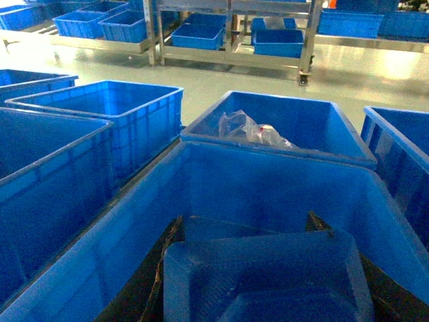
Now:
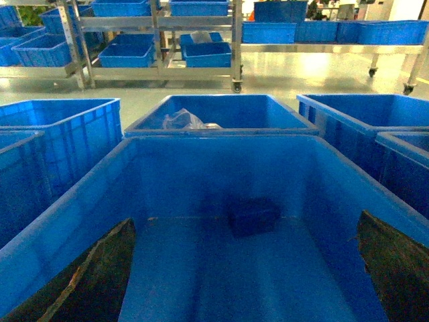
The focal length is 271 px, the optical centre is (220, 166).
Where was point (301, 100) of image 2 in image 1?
[368, 114]
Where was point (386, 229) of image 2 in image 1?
on the gripper
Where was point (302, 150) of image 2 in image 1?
[353, 181]
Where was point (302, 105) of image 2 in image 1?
[368, 120]
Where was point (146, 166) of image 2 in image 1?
[196, 169]
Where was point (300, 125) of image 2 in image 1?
[358, 152]
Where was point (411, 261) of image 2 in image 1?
on the gripper
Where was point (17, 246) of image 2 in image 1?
[80, 249]
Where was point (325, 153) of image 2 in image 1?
[376, 193]
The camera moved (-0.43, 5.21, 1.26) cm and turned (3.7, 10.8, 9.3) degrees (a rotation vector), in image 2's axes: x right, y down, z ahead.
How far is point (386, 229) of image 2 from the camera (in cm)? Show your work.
In image 1: it moves with the camera, so can't triangulate
Estimated depth: about 8.6 cm
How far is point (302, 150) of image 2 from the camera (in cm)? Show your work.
In image 1: (353, 181)
Lens distortion: small
Corrected for the turn = (353, 181) rotated by (-3.7, -10.8, -9.3) degrees = (297, 181)
Disparity in y = 181 - 150 = 31 px
Pixels from centre = 181 - 166 = 15 px
Depth = (focal length * move down - pixels from centre * move ahead) / disparity = (271 * 5.21 - 15 * 1.26) / 31 = (1411.91 - 18.9) / 31 = 1393.01 / 31 = 44.9 cm
